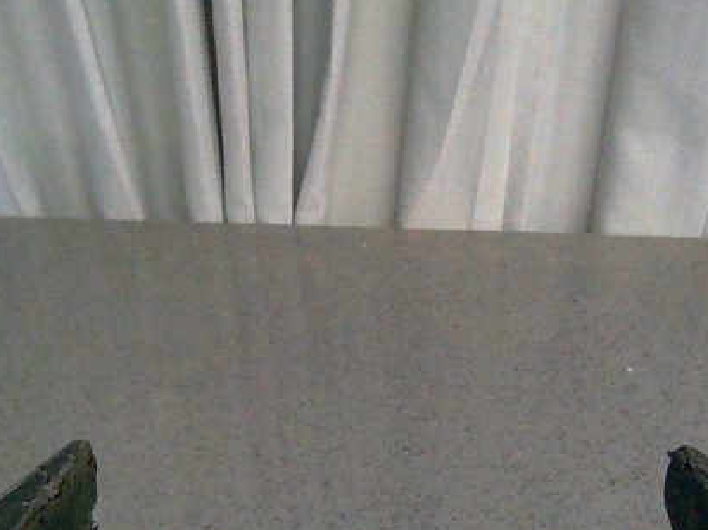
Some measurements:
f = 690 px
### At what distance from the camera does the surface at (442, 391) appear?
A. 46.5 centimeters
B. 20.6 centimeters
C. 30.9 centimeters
A

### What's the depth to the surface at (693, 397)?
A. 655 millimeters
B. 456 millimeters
B

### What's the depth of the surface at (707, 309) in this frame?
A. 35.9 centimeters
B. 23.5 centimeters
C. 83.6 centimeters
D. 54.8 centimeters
D

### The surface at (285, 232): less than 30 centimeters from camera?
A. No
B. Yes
A

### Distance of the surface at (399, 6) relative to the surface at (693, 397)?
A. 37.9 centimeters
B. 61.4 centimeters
A

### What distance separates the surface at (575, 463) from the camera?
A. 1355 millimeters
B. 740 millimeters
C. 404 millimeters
C

